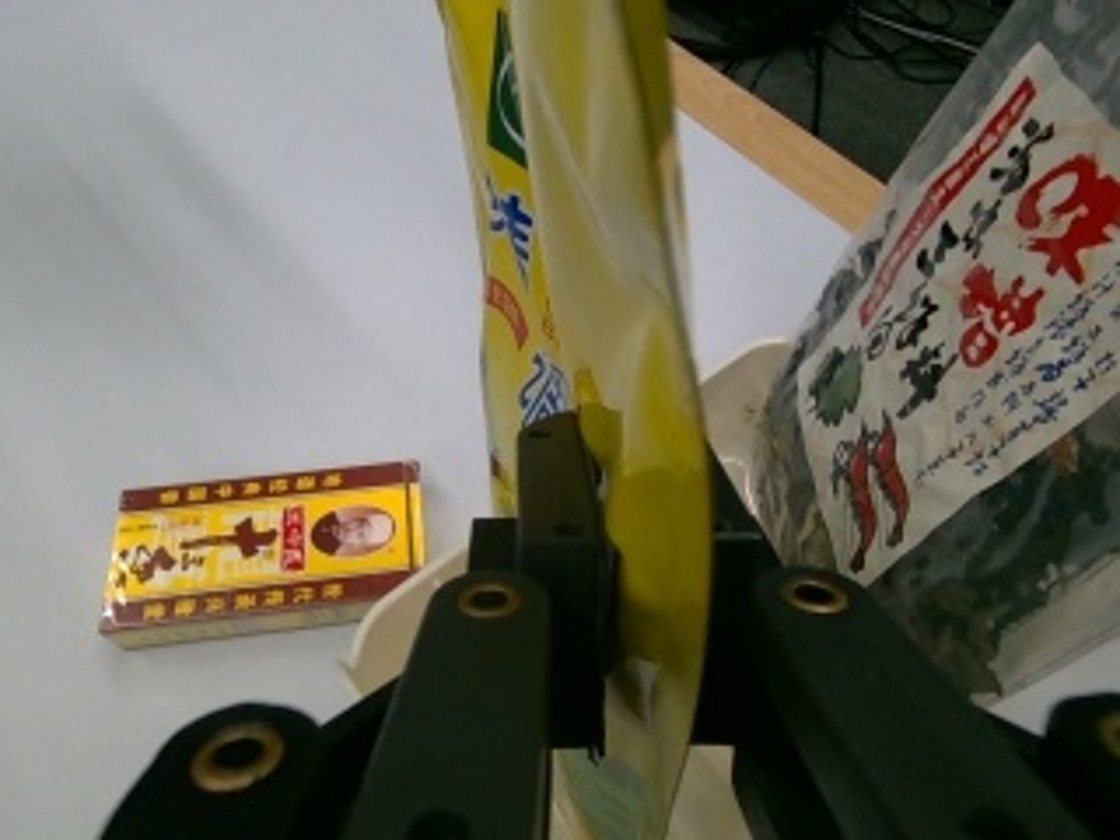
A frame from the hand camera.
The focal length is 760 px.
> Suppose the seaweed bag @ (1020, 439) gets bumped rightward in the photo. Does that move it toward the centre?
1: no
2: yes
1
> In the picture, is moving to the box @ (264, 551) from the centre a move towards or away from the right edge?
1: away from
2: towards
1
